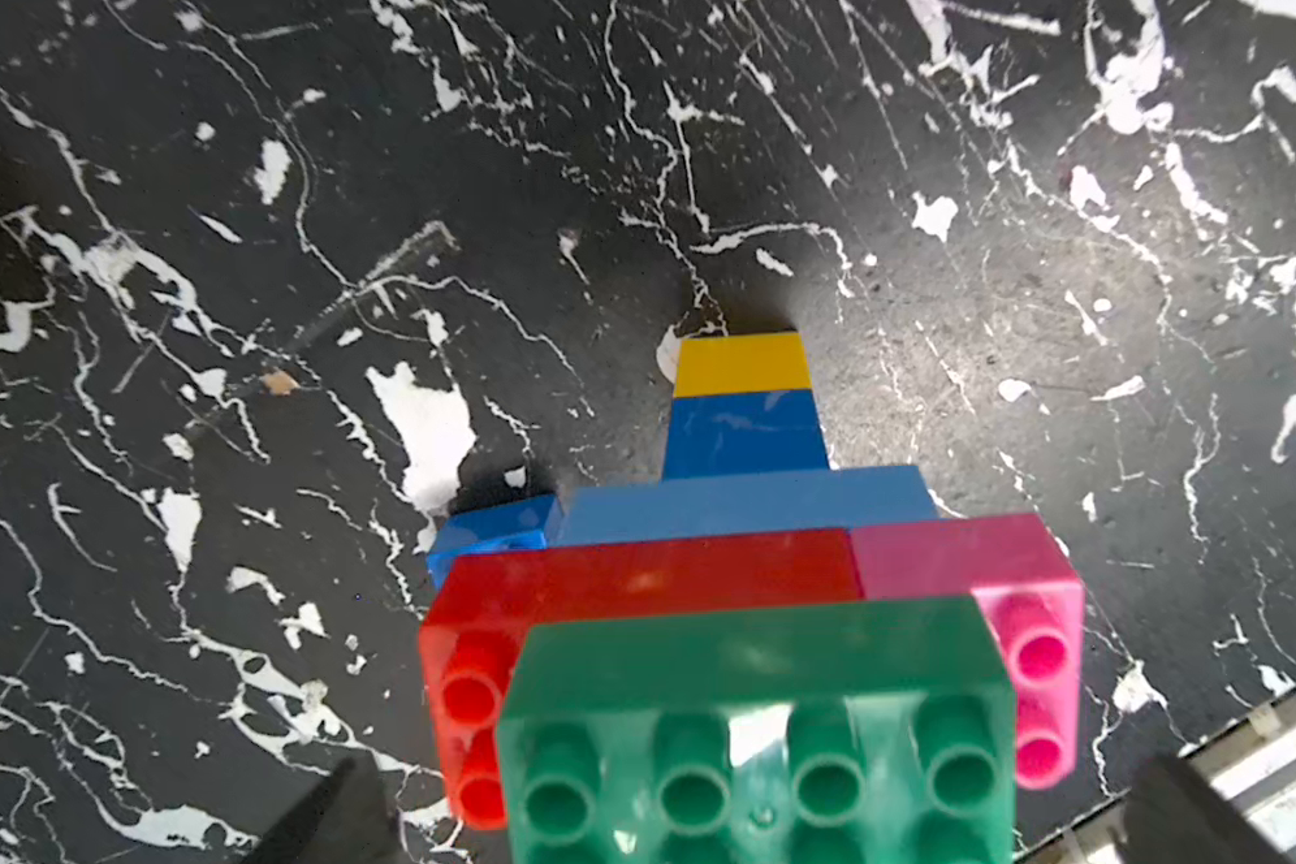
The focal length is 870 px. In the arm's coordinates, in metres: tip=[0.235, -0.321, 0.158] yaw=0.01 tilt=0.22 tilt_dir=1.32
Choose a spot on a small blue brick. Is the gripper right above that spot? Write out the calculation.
Small blue brick: pixel (755, 431)
Going straight down, the gripper lands at: (762, 750)
Error right in the image ~ 0.004 m
Error up in the image ~ 0.003 m
Image right, in the arm's axes = (cos(yaw), sin(yaw)) = (cos(0.01), sin(0.01)) = (1.000, 0.010)
Image up, in the arm's axes = (-sin(yaw), cos(yaw)) = (-0.010, 1.000)
Move = error right * image right + error up * image up = 0.004 * (1.000, 0.010) + 0.003 * (-0.010, 1.000) = (0.004, 0.003) m
New position = tip + move = (0.235, -0.321) + (0.004, 0.003) = (0.239, -0.318) m
Length of the move = sqrt(0.004**2 + 0.003**2) = 0.005 m
Lined up (within 0.02 m)? 0.005 < 0.02, so yes
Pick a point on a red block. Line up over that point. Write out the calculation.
Red block: pixel (502, 594)
Going straight down, the gripper lands at: (762, 750)
Error right in the image ~ -0.036 m
Error up in the image ~ 0.003 m
Image right, in the arm's axes = (cos(yaw), sin(yaw)) = (cos(0.01), sin(0.01)) = (1.000, 0.010)
Image up, in the arm's axes = (-sin(yaw), cos(yaw)) = (-0.010, 1.000)
Move = error right * image right + error up * image up = -0.036 * (1.000, 0.010) + 0.003 * (-0.010, 1.000) = (-0.036, 0.003) m
New position = tip + move = (0.235, -0.321) + (-0.036, 0.003) = (0.199, -0.318) m
Length of the move = sqrt((-0.036)**2 + 0.003**2) = 0.036 m
Lined up before moving (within 0.02 m)? 0.036 >= 0.02, so no
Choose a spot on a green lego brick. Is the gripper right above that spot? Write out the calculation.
Green lego brick: pixel (755, 767)
Going straight down, the gripper lands at: (762, 750)
Error right in the image ~ 0.000 m
Error up in the image ~ -0.002 m
Image right, in the arm's axes = (cos(yaw), sin(yaw)) = (cos(0.01), sin(0.01)) = (1.000, 0.010)
Image up, in the arm's axes = (-sin(yaw), cos(yaw)) = (-0.010, 1.000)
Move = error right * image right + error up * image up = 0.000 * (1.000, 0.010) + (-0.002) * (-0.010, 1.000) = (0.000, -0.002) m
New position = tip + move = (0.235, -0.321) + (0.000, -0.002) = (0.235, -0.323) m
Length of the move = sqrt(0.000**2 + (-0.002)**2) = 0.002 m
Lined up (within 0.02 m)? 0.002 < 0.02, so yes
